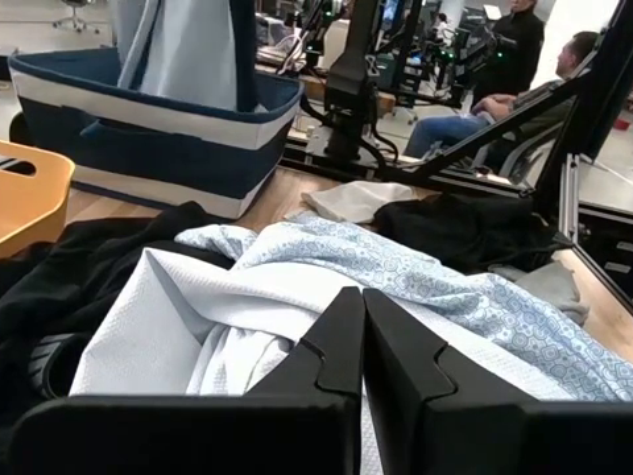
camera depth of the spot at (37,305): 250 millimetres.
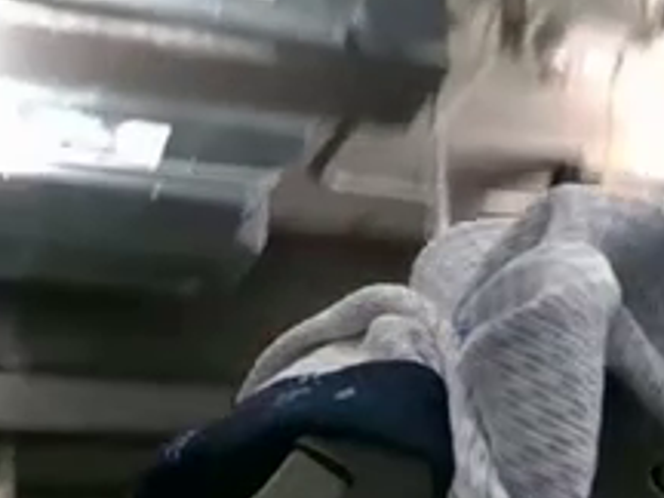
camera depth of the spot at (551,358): 83 millimetres.
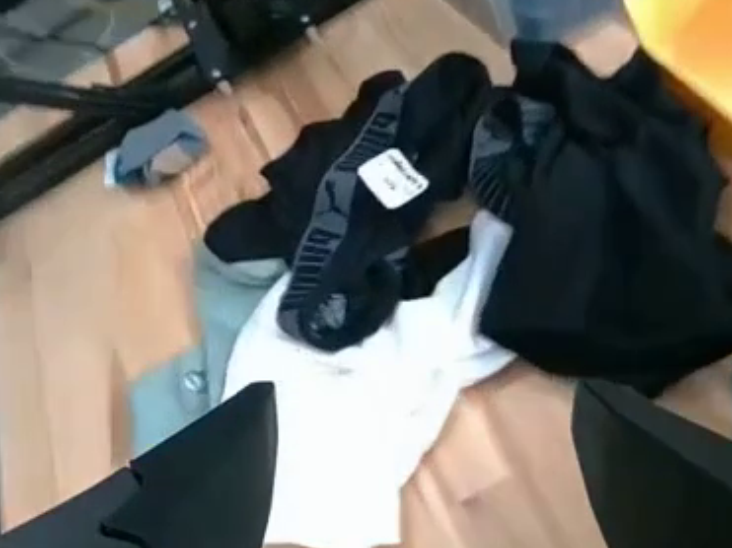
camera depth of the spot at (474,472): 392 millimetres.
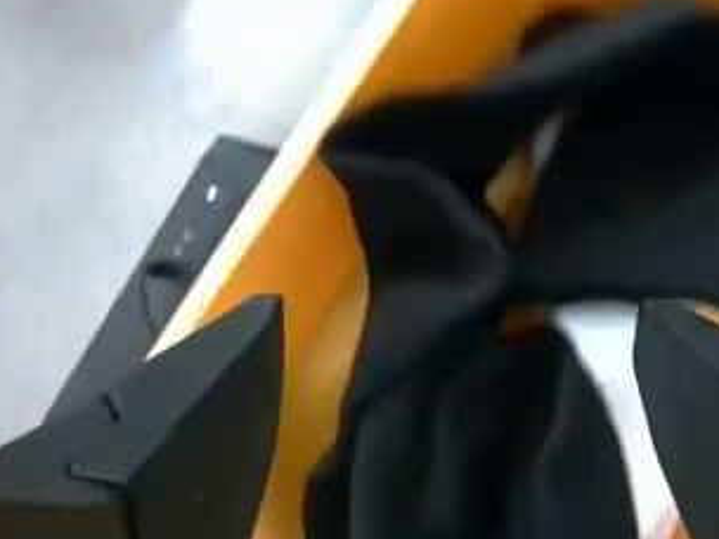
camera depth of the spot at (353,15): 1149 millimetres.
